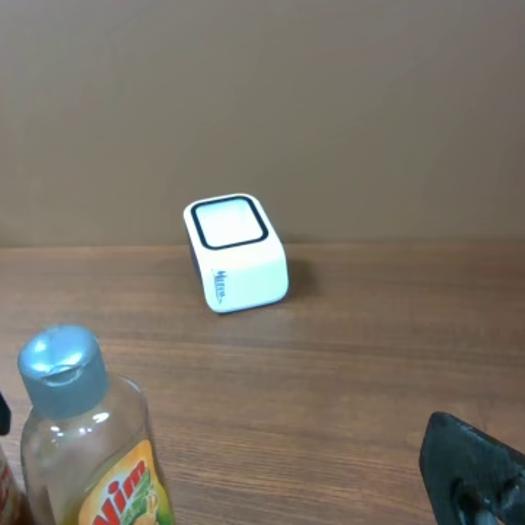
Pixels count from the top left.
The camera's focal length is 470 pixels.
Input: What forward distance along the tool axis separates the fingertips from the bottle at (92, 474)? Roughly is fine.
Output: 6 cm more.
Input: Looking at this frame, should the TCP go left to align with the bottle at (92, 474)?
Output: Yes.
